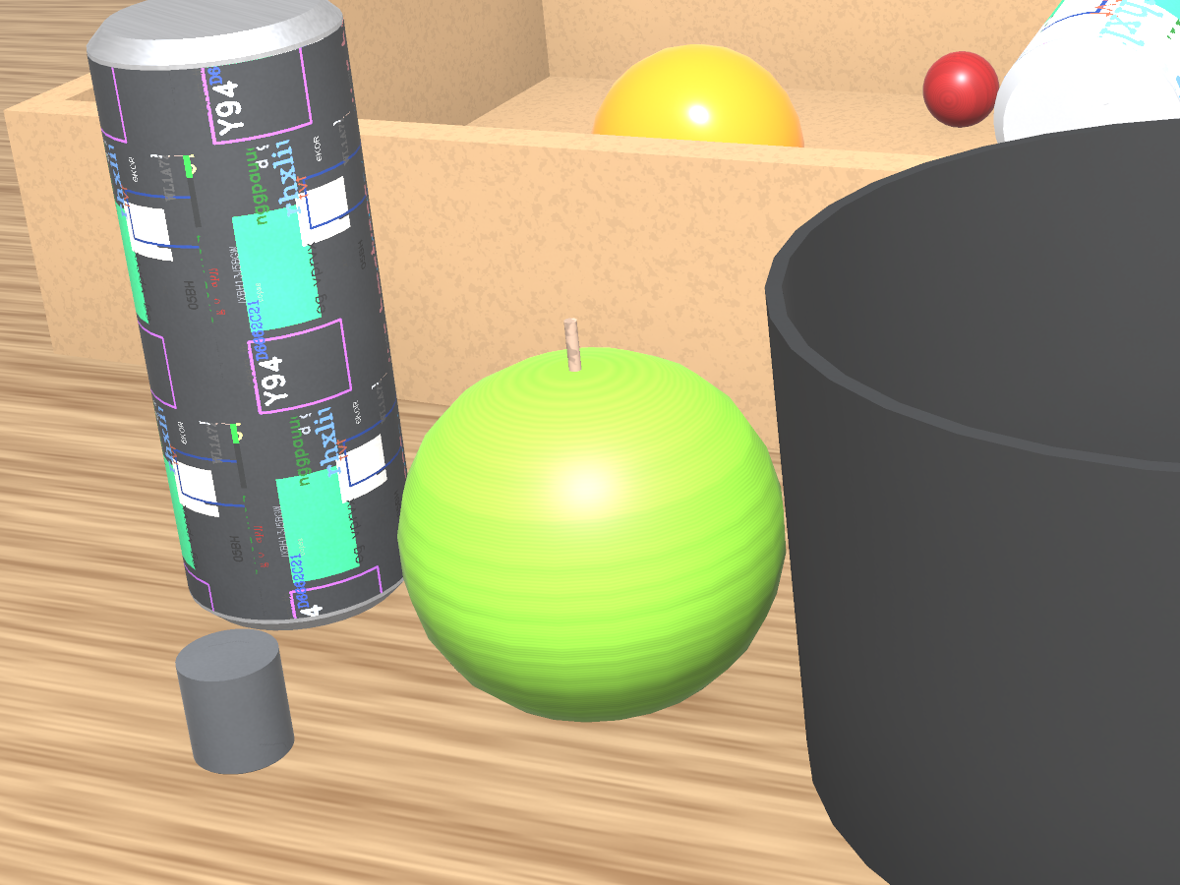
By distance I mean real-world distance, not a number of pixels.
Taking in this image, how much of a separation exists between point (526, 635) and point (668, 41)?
0.479 m

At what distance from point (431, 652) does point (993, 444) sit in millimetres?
183

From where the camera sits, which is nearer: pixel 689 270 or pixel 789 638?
pixel 789 638

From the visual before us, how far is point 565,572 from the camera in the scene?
0.408m

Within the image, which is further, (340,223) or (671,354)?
(671,354)

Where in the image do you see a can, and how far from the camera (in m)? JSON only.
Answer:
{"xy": [257, 301], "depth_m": 0.458}

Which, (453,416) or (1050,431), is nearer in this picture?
(453,416)

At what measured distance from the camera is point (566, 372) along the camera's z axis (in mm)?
430

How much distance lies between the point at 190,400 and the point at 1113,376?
198mm

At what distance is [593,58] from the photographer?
2.855ft

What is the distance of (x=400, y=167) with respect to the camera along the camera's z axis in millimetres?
575

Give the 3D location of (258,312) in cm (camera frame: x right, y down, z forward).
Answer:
(-6.8, -2.7, 45.9)

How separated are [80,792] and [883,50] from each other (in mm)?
475

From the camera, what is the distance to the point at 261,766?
0.443 meters

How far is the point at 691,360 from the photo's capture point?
55.8cm

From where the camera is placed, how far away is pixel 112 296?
0.642m

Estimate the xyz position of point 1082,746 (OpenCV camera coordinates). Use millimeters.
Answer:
(76, 47, 342)

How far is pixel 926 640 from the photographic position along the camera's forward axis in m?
0.356
